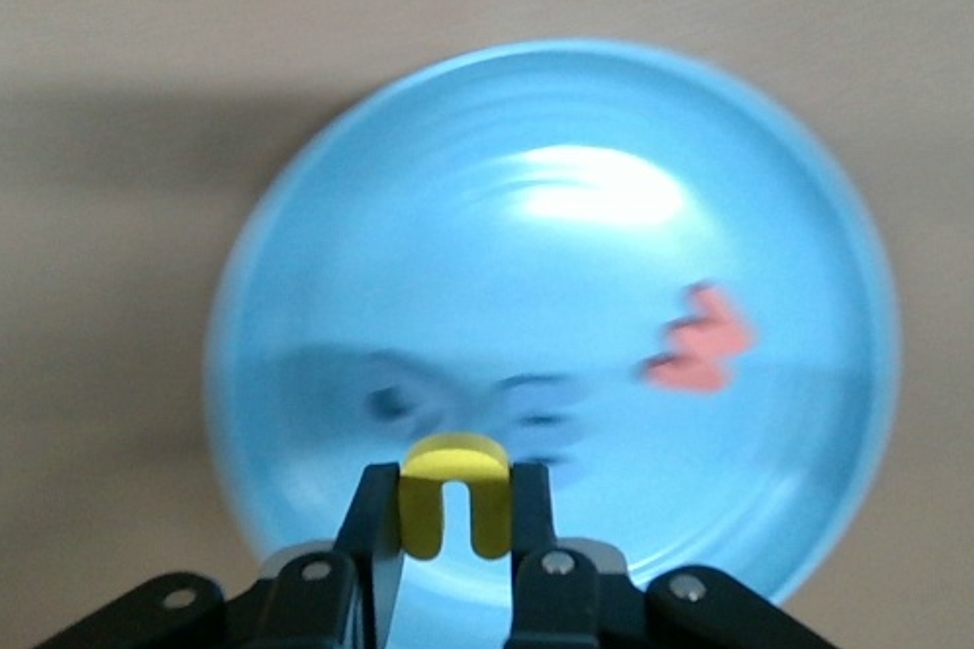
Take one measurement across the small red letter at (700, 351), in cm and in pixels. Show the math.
Real span: about 3.1 cm
Opposite edges: (678, 389), (729, 303)
Apparent span = sqrt((729 - 678)^2 + (389 - 303)^2) = 100 px
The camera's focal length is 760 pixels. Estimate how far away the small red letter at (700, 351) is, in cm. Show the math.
Depth = focal length * real span / apparent span = 760 * 3.1 / 100 = 23.6 cm
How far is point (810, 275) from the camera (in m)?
0.226
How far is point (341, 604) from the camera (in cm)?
10.8
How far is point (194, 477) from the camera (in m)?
0.237
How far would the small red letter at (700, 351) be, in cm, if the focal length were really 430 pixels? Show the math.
Depth = focal length * real span / apparent span = 430 * 3.1 / 100 = 13.3 cm
